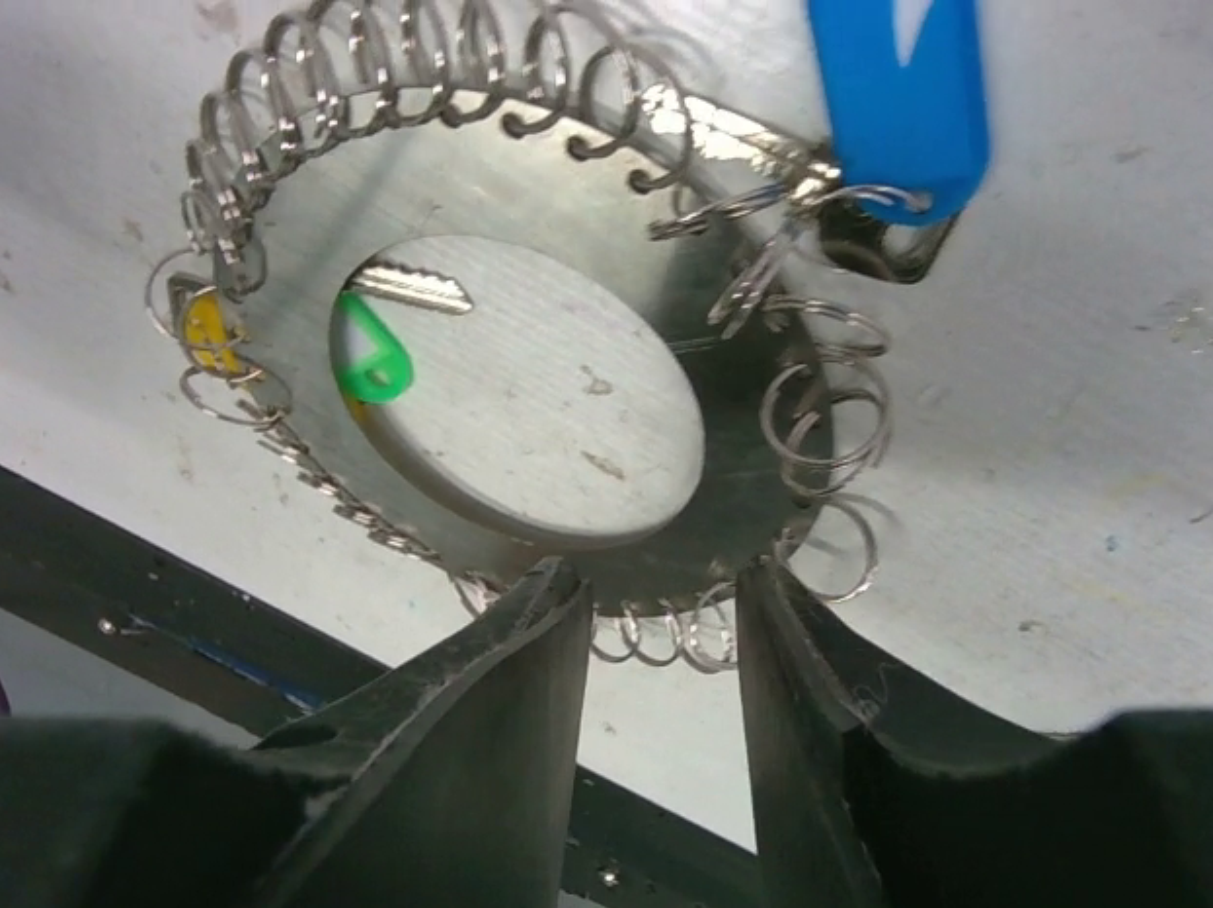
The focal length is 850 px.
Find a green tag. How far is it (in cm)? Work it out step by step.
Pixel: (373, 361)
Edge pixels: (333, 321), (397, 396)
Size in the image = sqrt((397 - 333)**2 + (396 - 321)**2) = 99 px
Real size ~ 2.3 cm
Depth = focal length * real size / size in the image = 850 * 2.3 / 99 = 19.7 cm
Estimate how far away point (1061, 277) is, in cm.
13.3
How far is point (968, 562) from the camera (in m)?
0.180
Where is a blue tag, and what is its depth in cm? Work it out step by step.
Pixel: (901, 90)
Edge pixels: (829, 117), (984, 102)
Size in the image = sqrt((984 - 829)**2 + (117 - 102)**2) = 156 px
Real size ~ 2.1 cm
Depth = focal length * real size / size in the image = 850 * 2.1 / 156 = 11.4 cm
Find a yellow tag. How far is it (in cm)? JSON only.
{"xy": [205, 326], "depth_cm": 20.3}
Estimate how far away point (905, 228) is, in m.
0.134
